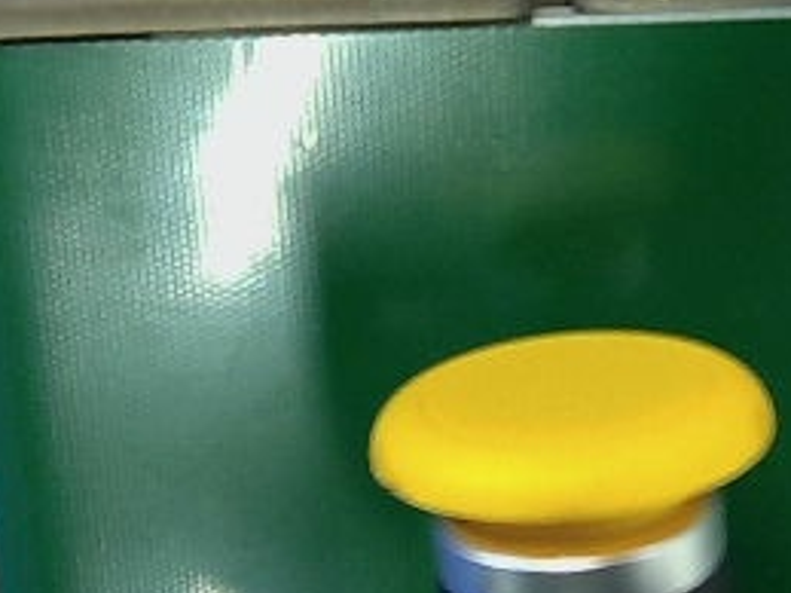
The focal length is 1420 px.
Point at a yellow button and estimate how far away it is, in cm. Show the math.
Position in the image: (572, 432)
Opposite edges: (374, 432), (774, 432)
Size in the image = 774 - 374 = 400 px
Actual size ≈ 4.1 cm
Depth = focal length · actual size / size in the image = 1420 · 4.1 / 400 = 14.6 cm
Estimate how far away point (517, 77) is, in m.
0.178
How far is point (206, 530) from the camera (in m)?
0.192
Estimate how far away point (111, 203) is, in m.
0.181
